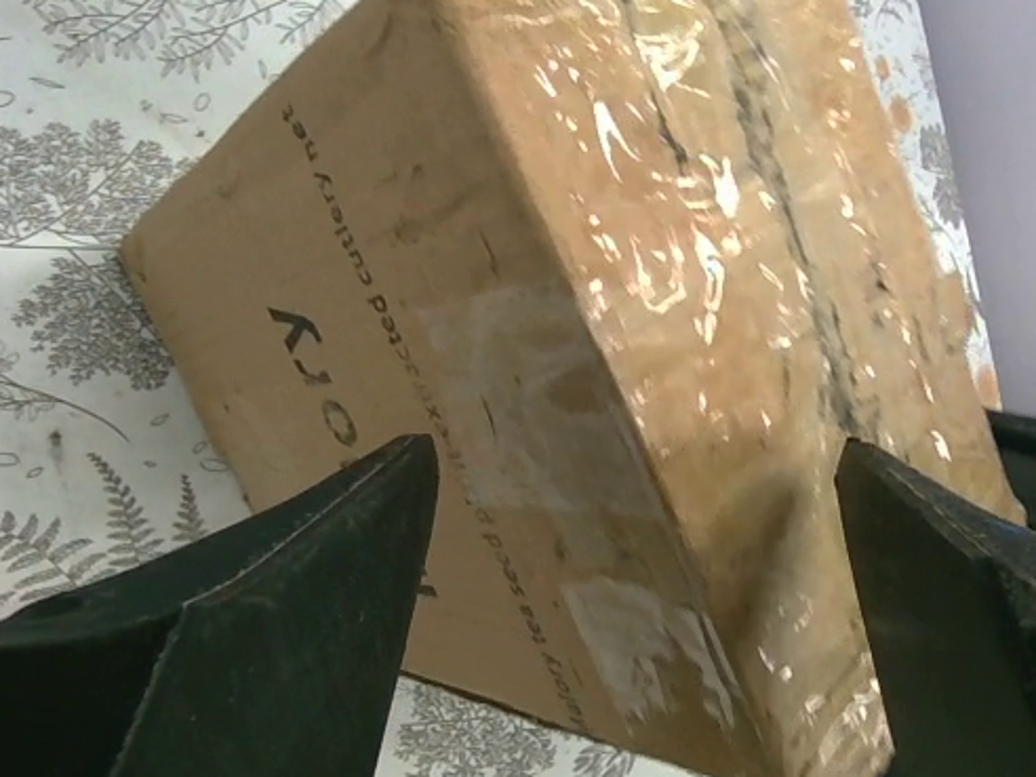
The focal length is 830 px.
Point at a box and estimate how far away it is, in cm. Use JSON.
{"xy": [569, 213], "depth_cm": 12.9}
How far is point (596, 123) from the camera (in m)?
0.135
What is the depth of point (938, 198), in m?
0.674
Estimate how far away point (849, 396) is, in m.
0.168
